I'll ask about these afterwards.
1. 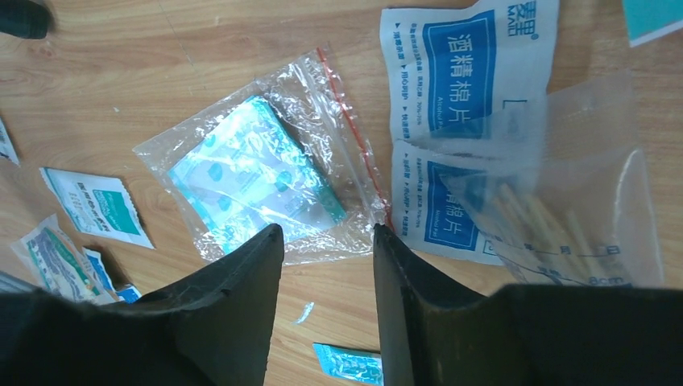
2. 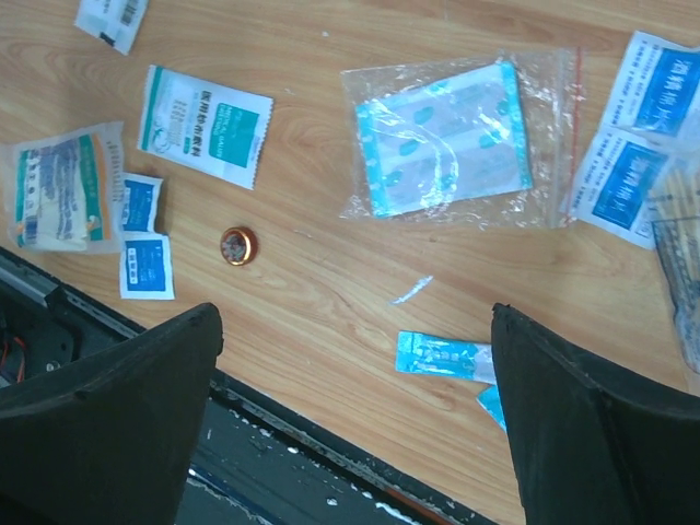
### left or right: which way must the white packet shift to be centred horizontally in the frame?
Right

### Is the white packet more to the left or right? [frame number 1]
Right

